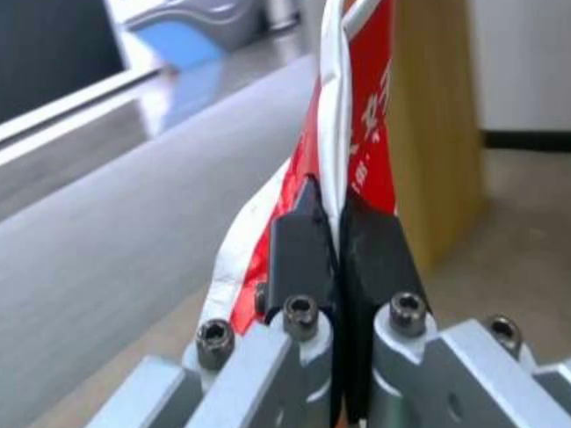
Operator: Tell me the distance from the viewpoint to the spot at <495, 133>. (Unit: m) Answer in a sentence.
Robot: From the viewpoint of this photo, the spot at <495, 133> is 1.336 meters away.
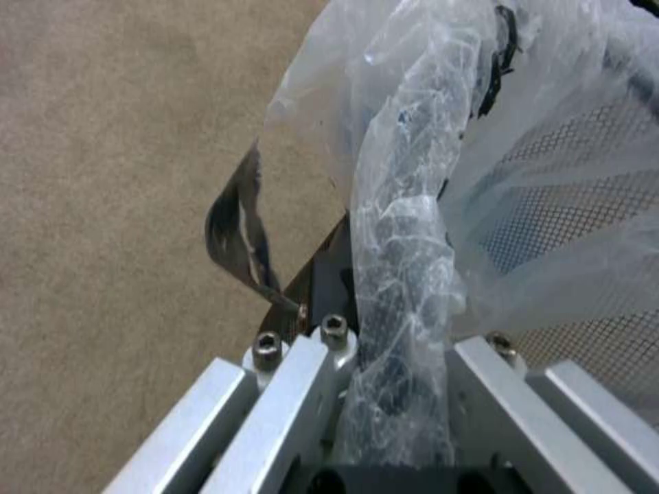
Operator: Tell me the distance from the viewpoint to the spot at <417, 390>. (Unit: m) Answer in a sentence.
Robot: From the viewpoint of this photo, the spot at <417, 390> is 0.094 meters away.
